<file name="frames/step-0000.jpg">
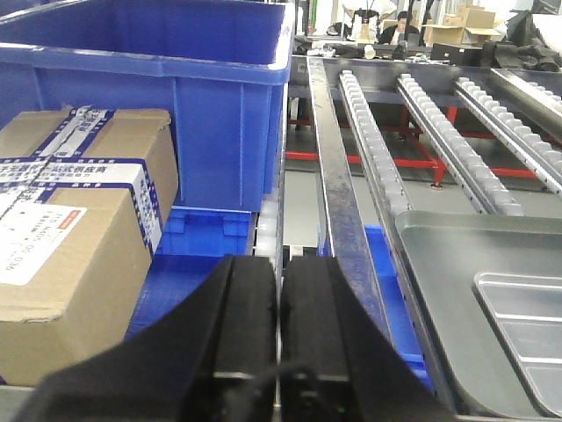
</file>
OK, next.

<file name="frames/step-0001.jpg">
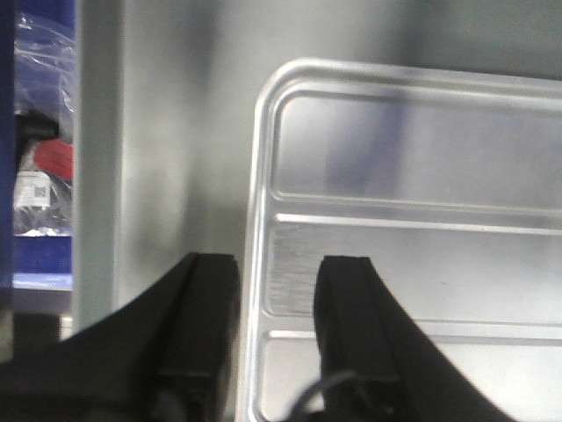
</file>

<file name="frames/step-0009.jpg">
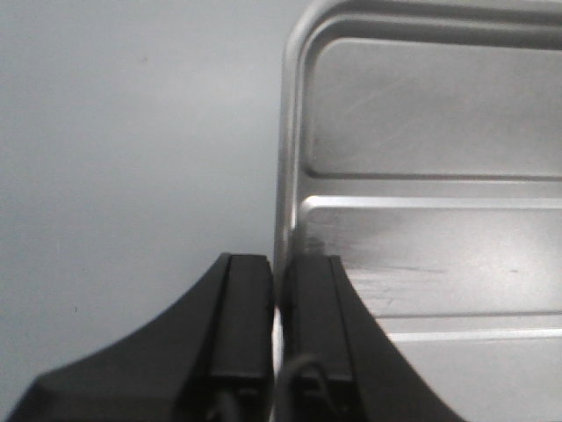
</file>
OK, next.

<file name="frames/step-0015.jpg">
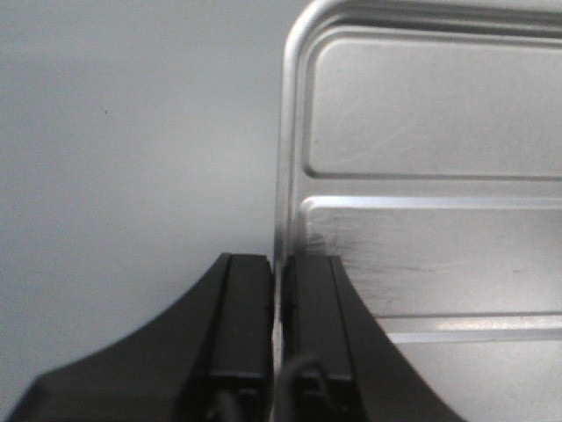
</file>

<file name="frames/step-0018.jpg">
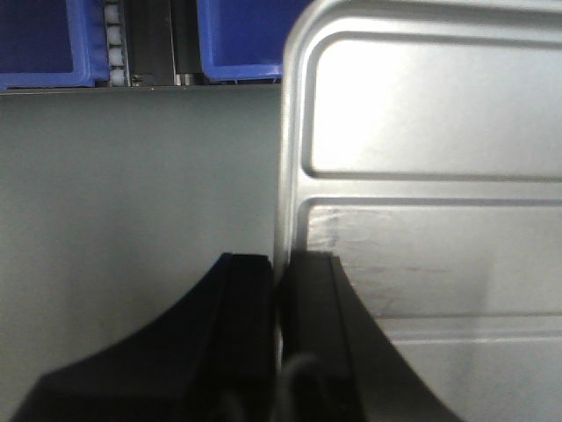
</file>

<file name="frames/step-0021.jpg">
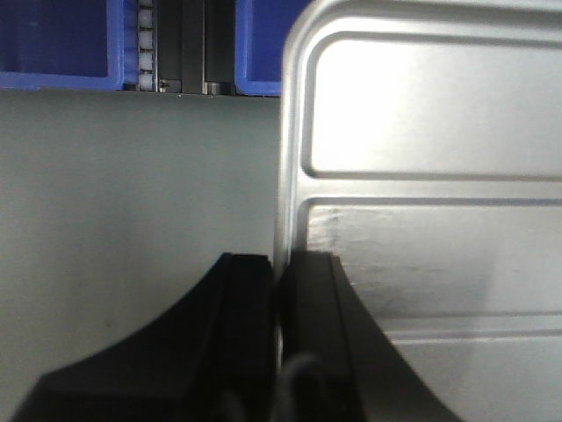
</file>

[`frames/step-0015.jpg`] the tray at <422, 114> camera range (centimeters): 13.4
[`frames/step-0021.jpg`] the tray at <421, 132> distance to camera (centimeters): 12.5
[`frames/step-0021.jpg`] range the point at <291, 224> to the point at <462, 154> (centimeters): 5.4
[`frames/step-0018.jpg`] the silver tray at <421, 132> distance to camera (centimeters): 12.6
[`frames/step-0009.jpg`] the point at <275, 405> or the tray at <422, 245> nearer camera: point at <275, 405>
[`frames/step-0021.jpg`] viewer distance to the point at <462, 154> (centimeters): 12.8
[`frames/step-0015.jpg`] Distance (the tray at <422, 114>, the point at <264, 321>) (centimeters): 8.2
